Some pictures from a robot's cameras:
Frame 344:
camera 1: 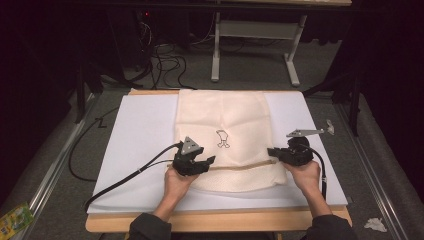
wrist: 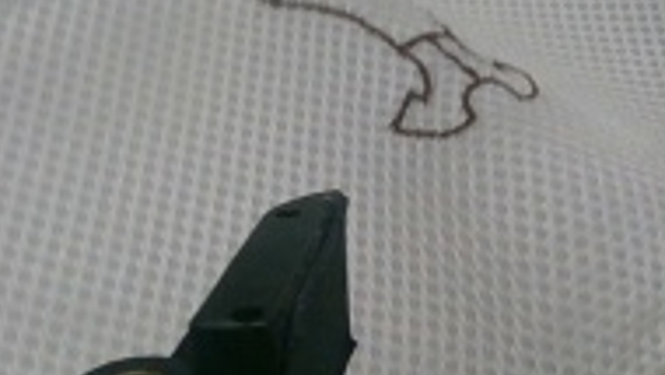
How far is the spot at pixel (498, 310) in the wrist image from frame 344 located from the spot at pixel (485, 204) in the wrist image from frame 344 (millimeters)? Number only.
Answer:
29
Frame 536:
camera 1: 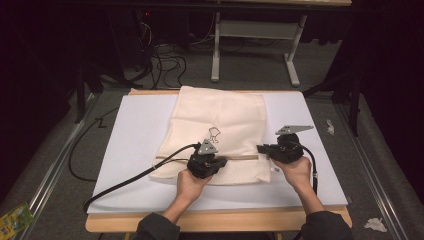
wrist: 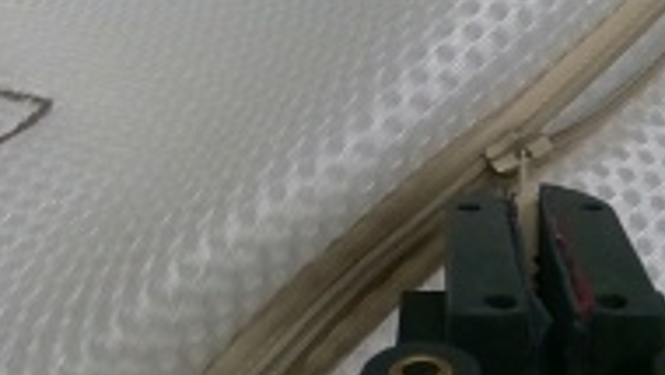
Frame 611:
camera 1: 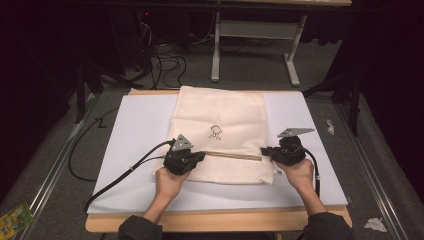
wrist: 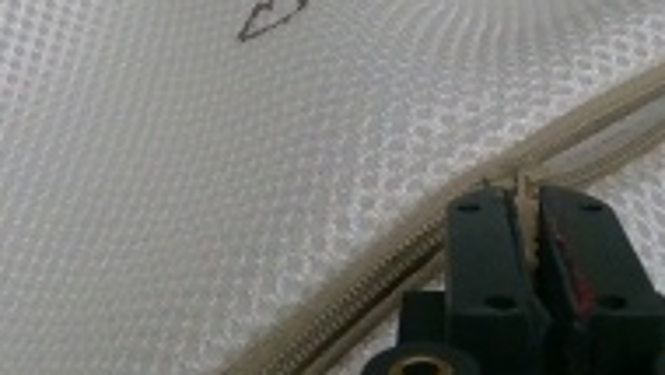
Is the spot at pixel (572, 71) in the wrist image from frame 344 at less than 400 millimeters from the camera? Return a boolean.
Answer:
true
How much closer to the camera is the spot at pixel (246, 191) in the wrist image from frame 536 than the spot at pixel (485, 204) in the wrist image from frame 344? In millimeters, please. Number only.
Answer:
66
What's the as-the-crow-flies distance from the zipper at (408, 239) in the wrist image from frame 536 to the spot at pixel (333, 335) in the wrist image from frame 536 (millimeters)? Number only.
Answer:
19
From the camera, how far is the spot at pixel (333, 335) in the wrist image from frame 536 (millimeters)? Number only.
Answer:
120
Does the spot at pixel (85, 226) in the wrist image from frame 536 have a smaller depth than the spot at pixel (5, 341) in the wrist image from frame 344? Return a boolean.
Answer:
true
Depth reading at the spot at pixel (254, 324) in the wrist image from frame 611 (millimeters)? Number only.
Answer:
120
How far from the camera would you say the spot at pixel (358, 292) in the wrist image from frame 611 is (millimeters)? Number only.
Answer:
120
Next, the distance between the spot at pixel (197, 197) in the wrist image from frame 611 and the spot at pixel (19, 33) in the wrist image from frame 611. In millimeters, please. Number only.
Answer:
77
